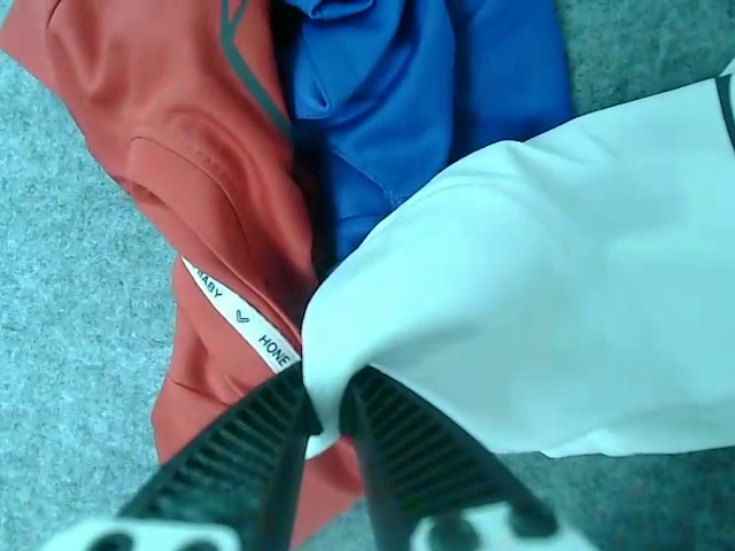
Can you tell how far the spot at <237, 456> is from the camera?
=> Around 9.3cm
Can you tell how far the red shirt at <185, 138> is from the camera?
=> Around 15.9cm
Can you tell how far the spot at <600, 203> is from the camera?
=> Around 16.8cm
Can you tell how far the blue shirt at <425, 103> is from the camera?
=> Around 17.3cm
